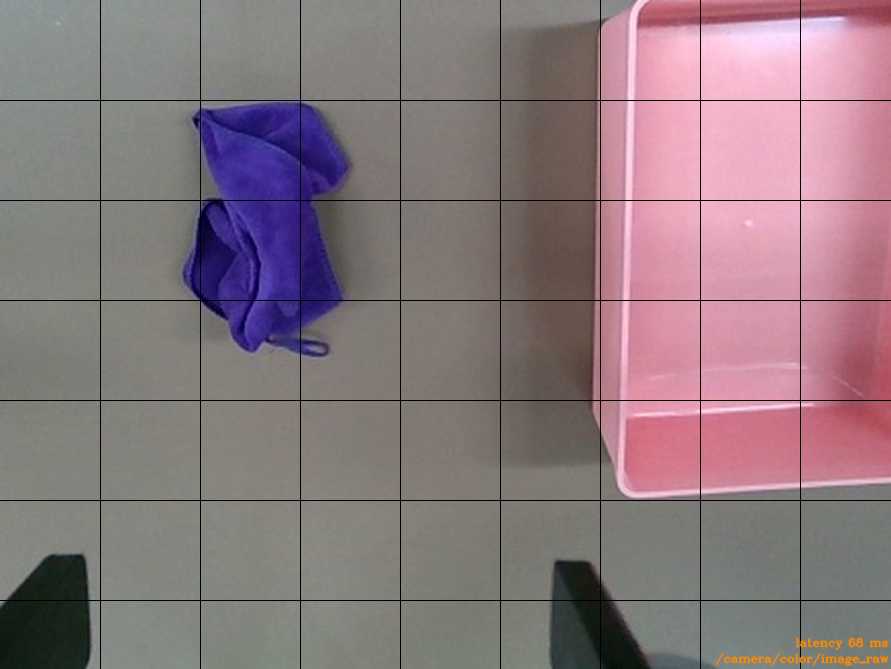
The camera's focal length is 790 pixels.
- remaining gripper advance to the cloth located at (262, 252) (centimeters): 35.4
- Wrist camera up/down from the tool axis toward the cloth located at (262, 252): up
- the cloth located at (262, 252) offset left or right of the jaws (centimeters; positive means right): -6.2
